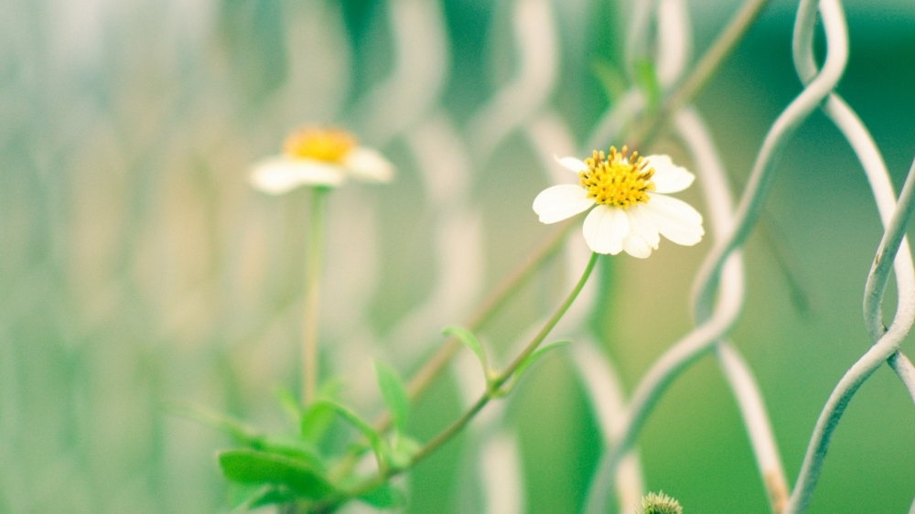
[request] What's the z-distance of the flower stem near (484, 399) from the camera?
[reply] 15.0 cm
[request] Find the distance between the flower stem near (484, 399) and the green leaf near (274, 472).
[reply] 5.1 cm
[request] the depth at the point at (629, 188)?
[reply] 13.0 cm
